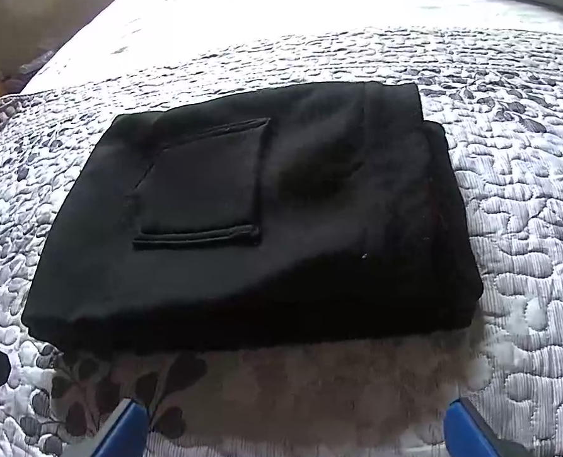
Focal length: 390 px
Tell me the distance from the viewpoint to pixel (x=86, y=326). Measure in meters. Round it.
0.21 m

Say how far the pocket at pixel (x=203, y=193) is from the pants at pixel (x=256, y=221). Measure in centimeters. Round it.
5 cm

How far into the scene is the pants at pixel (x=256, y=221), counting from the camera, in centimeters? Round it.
22 cm

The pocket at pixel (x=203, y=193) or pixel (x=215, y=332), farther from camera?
the pocket at pixel (x=203, y=193)

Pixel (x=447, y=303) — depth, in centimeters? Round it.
19 cm

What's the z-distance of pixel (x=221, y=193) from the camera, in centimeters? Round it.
24 cm

